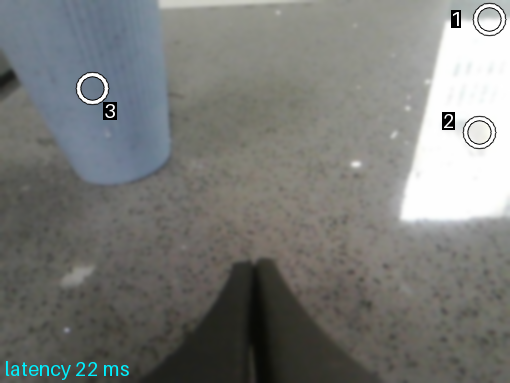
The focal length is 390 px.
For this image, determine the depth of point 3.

17.4 cm.

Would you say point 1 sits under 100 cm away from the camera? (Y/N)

Y.

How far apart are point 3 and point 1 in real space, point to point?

43.4 cm.

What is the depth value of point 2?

24.5 cm.

